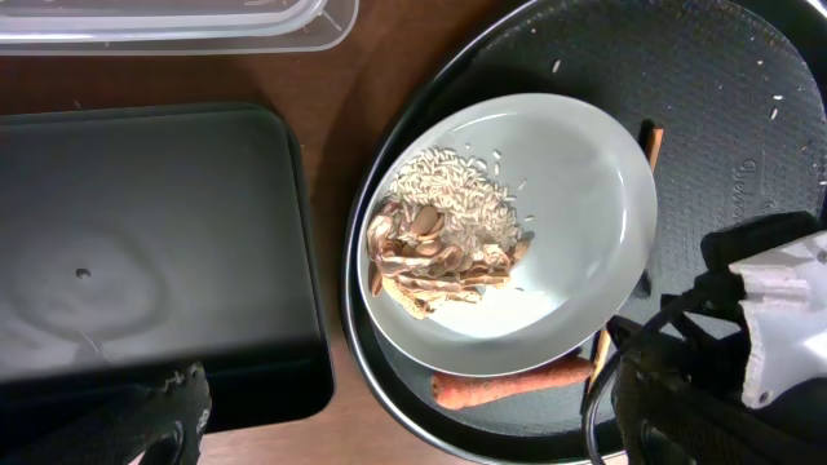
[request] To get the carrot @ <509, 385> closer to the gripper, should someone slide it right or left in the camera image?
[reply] left
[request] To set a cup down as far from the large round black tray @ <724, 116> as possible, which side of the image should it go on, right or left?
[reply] left
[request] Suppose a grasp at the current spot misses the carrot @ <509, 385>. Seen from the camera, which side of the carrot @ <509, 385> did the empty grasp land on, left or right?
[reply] left
